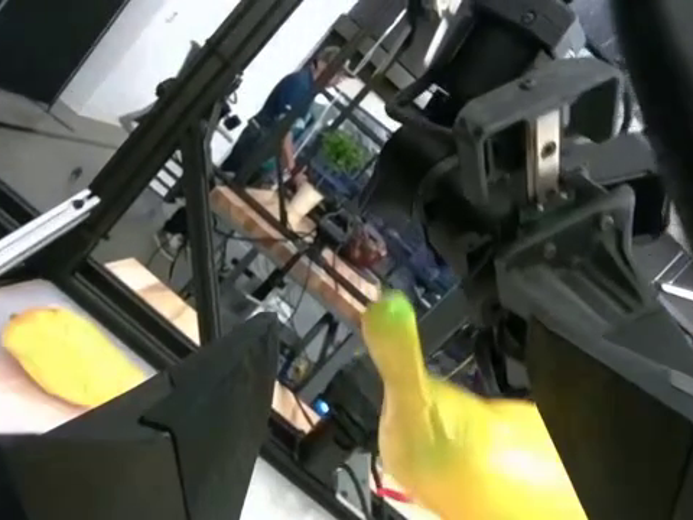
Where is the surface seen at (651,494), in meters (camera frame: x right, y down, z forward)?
(0.044, 0.034, 0.065)

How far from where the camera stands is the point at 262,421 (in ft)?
0.307

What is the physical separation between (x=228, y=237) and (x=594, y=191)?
4.860 feet

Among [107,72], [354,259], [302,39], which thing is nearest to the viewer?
[354,259]

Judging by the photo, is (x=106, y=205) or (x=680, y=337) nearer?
(x=680, y=337)

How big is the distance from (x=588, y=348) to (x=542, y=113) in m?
0.090

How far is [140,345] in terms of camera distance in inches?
20.25

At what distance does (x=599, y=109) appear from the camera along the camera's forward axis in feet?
0.518

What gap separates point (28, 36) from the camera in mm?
3010

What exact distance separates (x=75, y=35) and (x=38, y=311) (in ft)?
11.916

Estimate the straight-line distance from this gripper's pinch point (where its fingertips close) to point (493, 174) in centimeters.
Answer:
8.9

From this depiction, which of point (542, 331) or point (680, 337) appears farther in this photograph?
point (680, 337)

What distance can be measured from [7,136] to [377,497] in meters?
3.065

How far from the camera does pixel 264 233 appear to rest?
153.7 cm

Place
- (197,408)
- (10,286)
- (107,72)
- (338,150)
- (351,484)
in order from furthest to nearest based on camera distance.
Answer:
(107,72)
(338,150)
(351,484)
(10,286)
(197,408)

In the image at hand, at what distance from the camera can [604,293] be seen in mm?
163

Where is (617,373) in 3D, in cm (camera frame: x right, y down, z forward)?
(4.3, 1.8, 7.2)

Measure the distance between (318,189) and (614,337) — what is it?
89.27 inches

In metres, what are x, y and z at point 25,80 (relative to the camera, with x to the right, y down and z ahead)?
(-2.143, -1.202, 3.198)

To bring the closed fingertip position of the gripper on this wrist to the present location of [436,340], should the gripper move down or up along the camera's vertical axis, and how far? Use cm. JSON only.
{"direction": "down", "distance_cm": 7.0}

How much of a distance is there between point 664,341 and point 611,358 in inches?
3.64

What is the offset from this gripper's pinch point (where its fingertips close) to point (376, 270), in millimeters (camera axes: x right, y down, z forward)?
(115, 28, 1914)

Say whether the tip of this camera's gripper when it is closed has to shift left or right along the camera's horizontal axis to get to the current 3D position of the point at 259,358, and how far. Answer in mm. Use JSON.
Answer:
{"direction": "left", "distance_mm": 32}

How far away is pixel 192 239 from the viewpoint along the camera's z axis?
0.503 m

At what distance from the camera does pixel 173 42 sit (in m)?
3.653

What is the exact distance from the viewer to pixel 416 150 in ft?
0.823
